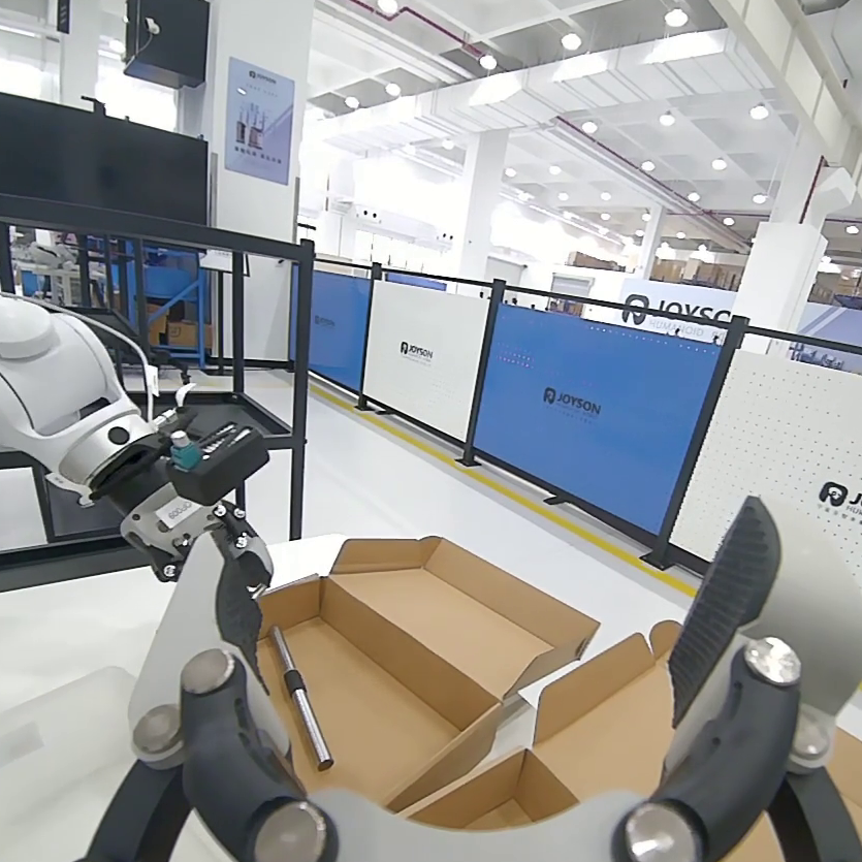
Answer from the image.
how big is the poster lengthwise
(in m) Roughly is fine. Tell me briefly.

About 0.6 m, I think.

How wide does the poster measure, in m? Roughly is fine. Tell me briefly.

Approximately 0.3 m.

Estimate how far the poster at (256, 123) lies from the plain white panel at (418, 349) in the physical scene. (in m) Roughly is fine. Answer in a sentence.

I'd say 1.5 m.

The blue panel at (575, 400) and the plain white panel at (418, 349): which of them is farther from the lens? Tell me briefly.

Looks like the plain white panel.

